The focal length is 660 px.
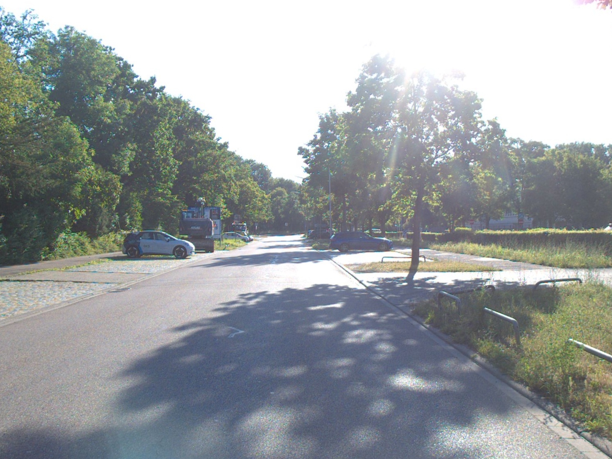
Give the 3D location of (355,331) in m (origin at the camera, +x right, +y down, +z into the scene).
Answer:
(0.77, 1.51, 10.29)

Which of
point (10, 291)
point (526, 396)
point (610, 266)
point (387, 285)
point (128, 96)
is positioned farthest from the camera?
point (128, 96)

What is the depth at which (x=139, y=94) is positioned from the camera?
58.1m

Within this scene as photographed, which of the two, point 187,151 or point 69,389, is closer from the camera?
point 69,389

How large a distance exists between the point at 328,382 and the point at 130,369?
2.32m

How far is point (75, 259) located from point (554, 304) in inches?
1100

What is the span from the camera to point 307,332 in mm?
10131

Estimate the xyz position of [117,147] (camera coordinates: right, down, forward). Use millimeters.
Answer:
(-14772, -6165, 51823)

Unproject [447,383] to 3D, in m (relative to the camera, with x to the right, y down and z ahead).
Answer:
(1.45, 1.50, 6.80)

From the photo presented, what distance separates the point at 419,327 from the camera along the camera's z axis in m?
10.8

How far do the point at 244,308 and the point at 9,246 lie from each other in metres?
20.0

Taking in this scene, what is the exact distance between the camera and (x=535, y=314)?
1114 cm

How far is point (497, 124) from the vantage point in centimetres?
2570

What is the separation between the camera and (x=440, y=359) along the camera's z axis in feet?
26.6

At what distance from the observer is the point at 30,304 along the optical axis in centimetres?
1508

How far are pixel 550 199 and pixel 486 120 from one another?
55239 mm

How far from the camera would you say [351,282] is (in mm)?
20911

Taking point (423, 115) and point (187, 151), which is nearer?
point (423, 115)

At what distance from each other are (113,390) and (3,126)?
22897mm

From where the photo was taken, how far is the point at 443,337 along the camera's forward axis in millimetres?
9768

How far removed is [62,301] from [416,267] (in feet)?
44.7

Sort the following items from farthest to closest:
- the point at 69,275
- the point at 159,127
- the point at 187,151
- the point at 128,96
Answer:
the point at 187,151 → the point at 159,127 → the point at 128,96 → the point at 69,275

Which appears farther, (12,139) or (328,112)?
(328,112)
